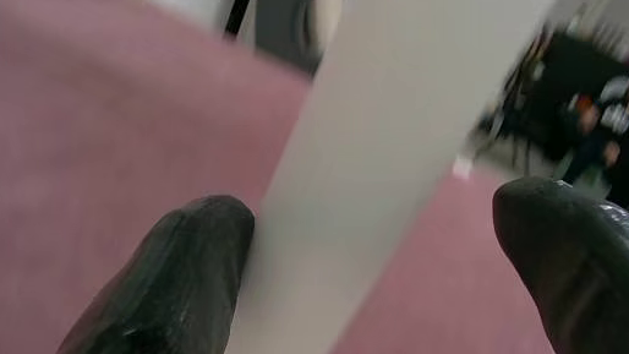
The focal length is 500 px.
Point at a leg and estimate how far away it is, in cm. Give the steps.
Pixel: (411, 105)
Endpoints: (314, 80), (449, 165)
Size in the image = √((449 − 314)² + (165 − 80)²) = 160 px
Actual size ≈ 2.8 cm
Depth = focal length × actual size ÷ size in the image = 500 × 2.8 ÷ 160 = 8.8 cm
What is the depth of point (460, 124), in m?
0.085
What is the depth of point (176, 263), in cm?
7.0
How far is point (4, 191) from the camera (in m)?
0.267
